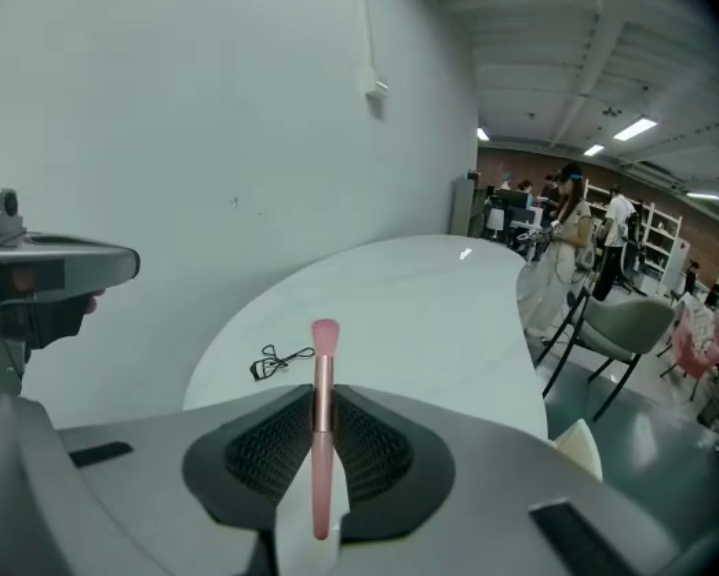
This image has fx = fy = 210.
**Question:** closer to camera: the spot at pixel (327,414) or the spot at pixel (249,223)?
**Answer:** Going with the spot at pixel (327,414).

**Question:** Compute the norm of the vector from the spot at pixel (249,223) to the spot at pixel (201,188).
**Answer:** Best guess: 137 mm.

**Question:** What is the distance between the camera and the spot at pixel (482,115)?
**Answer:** I'd say 3303 mm.

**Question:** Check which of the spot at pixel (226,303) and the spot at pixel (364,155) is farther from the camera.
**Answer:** My answer is the spot at pixel (364,155).

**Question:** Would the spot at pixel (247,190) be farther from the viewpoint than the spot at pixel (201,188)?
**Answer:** Yes

